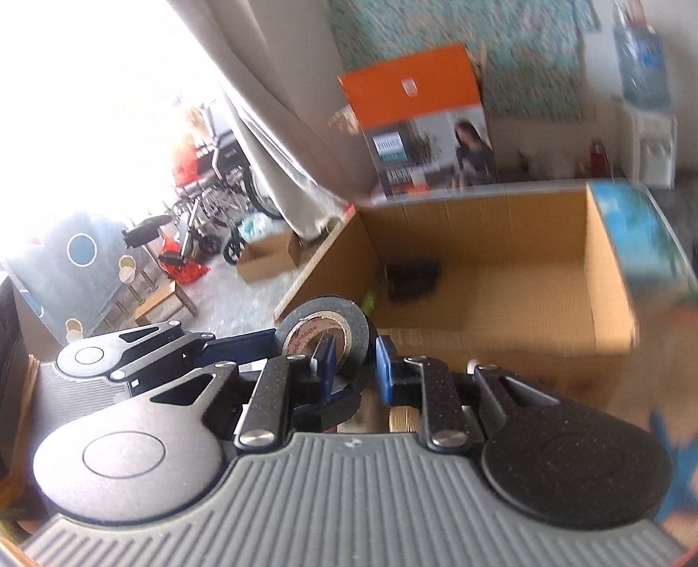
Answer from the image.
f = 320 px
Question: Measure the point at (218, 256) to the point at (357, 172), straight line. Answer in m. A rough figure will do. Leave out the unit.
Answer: 1.1

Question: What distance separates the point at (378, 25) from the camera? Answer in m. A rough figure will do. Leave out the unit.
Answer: 1.4

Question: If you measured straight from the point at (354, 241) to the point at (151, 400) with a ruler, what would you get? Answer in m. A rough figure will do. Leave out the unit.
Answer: 0.4

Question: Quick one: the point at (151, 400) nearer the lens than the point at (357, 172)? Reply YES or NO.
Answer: YES.

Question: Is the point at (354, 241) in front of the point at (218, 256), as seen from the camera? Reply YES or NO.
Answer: YES.

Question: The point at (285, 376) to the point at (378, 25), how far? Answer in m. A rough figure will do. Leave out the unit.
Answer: 1.9

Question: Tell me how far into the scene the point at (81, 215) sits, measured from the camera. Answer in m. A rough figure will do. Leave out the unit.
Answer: 1.7

